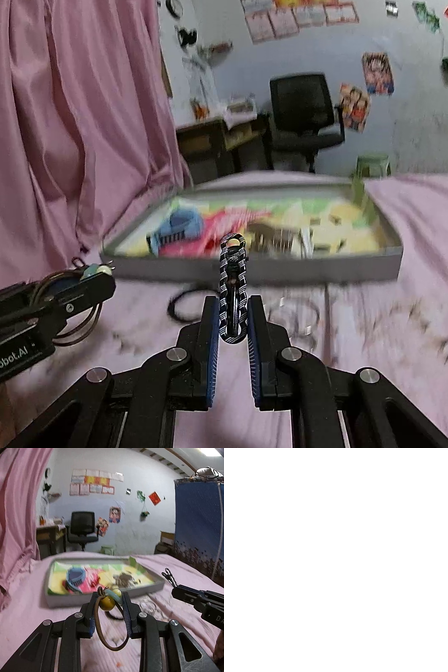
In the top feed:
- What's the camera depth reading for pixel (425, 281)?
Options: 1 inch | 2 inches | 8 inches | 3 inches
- 8 inches
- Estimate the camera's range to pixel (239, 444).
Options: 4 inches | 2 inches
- 4 inches
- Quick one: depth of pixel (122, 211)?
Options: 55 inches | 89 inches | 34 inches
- 34 inches
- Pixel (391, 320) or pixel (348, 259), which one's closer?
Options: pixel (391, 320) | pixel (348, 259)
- pixel (391, 320)
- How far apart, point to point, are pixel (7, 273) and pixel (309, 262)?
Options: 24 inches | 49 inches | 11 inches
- 24 inches
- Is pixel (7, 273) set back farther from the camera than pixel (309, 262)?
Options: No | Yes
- Yes
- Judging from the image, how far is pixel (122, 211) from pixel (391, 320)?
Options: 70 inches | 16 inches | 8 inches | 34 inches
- 34 inches
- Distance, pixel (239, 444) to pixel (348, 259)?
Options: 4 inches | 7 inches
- 7 inches
